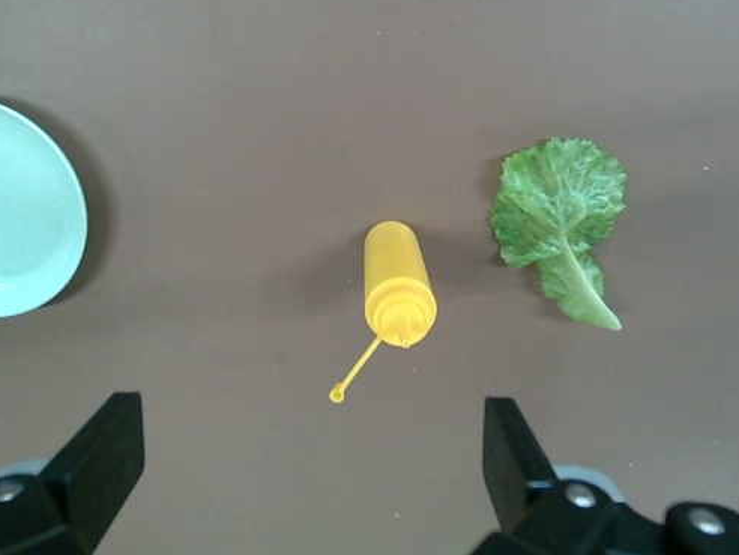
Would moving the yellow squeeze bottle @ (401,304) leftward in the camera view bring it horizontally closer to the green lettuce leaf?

No

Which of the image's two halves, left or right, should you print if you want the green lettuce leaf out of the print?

Left

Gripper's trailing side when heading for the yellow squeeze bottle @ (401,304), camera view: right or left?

Left

